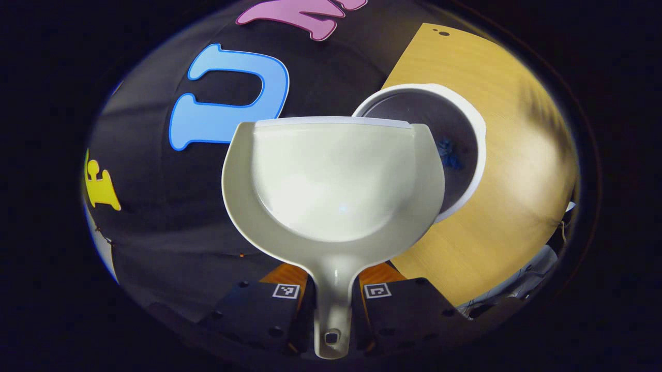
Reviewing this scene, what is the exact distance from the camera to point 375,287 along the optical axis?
0.070m

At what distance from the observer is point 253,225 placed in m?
0.121

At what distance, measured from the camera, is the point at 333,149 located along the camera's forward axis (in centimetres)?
14.4

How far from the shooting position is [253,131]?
144mm

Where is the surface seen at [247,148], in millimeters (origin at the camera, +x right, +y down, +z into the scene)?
(-80, -46, 142)

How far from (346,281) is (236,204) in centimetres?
10.7

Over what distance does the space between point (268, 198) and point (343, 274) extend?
98 millimetres

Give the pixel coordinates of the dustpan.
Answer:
(333, 181)

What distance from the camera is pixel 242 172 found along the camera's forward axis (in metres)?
0.136

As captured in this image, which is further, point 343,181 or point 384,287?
point 343,181

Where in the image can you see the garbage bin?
(468, 155)

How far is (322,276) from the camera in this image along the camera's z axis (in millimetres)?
96

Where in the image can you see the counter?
(517, 170)

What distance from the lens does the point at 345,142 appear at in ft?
0.471

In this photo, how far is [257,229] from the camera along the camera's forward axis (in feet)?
0.391

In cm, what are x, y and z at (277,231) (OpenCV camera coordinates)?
(-4.5, 4.0, 13.2)

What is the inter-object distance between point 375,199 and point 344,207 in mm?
29

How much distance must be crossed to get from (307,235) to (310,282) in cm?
5.4

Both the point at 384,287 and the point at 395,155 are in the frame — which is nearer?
the point at 384,287
